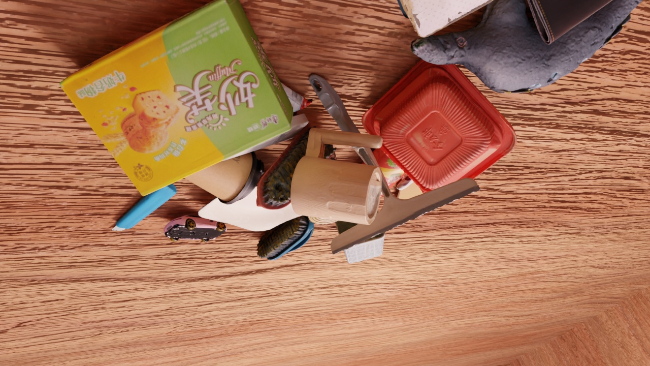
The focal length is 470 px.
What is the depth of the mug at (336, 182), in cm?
63.4
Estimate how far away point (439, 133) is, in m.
0.634
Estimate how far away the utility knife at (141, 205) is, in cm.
77.9
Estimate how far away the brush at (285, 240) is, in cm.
93.8
